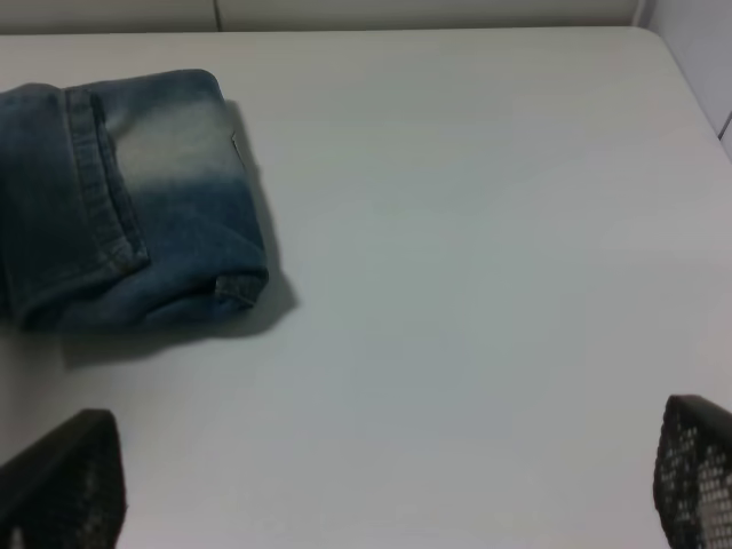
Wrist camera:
lens-to-spot at (565, 227) distance	51.2 centimetres.
far object the spot at (324, 310) vs the spot at (106, 422)	The spot at (324, 310).
Distance (the spot at (565, 227), the spot at (6, 72))	50.0 centimetres.
viewer distance to the spot at (284, 288)	47.0 centimetres.
